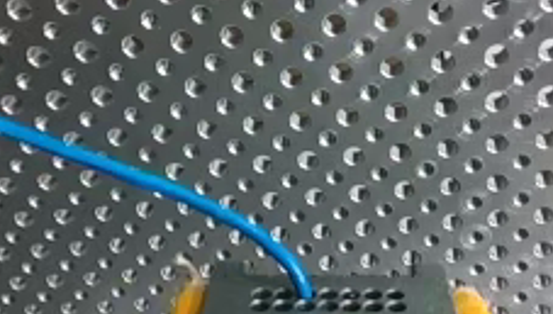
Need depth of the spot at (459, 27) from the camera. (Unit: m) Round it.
around 0.28 m
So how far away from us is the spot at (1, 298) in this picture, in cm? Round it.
around 39 cm
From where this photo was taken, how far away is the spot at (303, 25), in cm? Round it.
around 28 cm
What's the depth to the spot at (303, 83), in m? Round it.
around 0.30 m
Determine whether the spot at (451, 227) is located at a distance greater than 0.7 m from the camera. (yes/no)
no
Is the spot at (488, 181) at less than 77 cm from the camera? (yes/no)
yes
